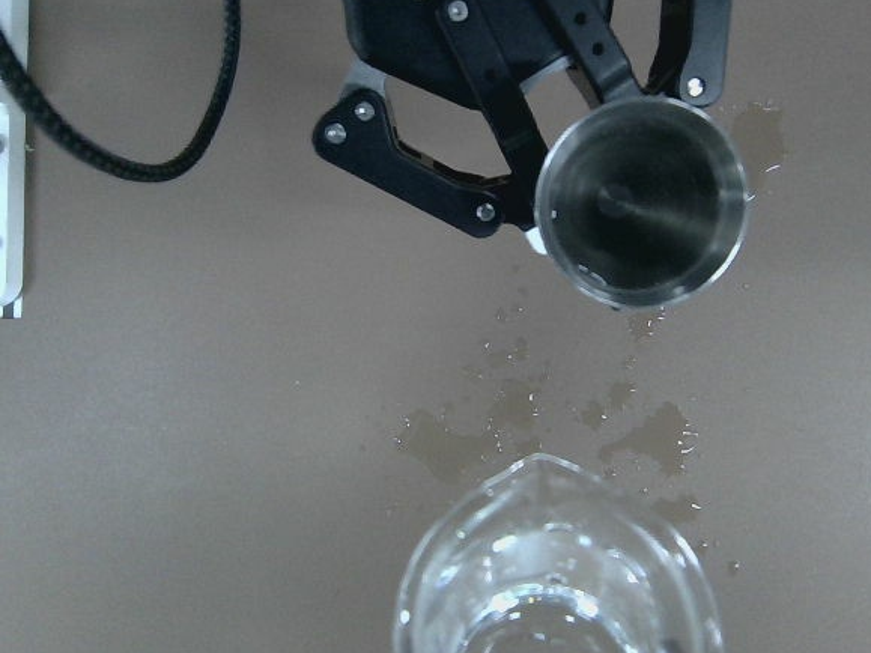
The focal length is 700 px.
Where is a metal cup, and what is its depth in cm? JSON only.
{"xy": [640, 197], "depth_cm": 18.4}
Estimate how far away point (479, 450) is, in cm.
42.6
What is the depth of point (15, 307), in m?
0.436
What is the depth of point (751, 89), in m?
0.399
